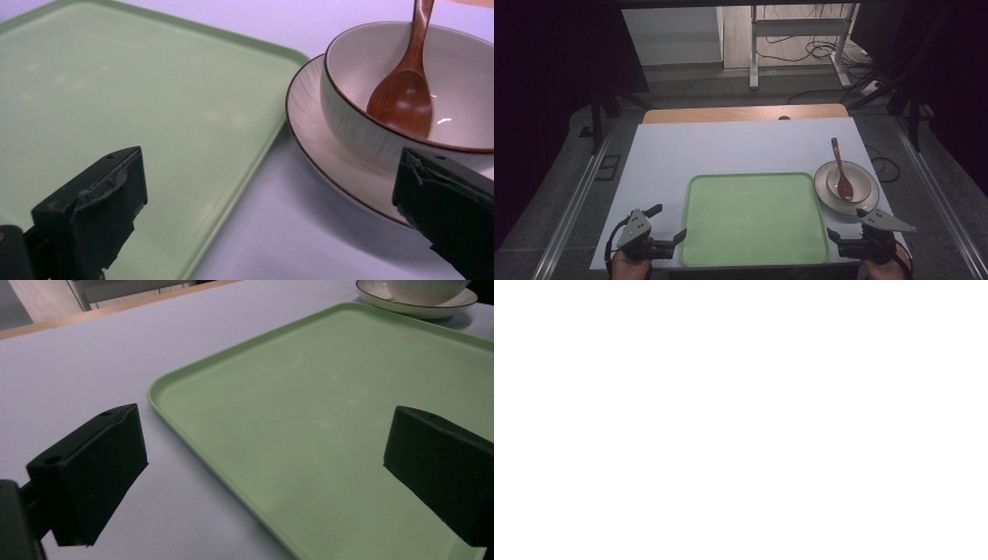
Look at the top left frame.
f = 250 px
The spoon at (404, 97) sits 0.168 m from the camera.
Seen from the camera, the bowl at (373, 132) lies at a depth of 0.125 m.
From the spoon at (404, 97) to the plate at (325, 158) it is 0.066 m.
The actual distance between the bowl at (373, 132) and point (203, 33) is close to 0.250 m.
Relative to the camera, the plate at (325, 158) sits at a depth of 0.187 m.
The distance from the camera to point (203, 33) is 0.307 m.
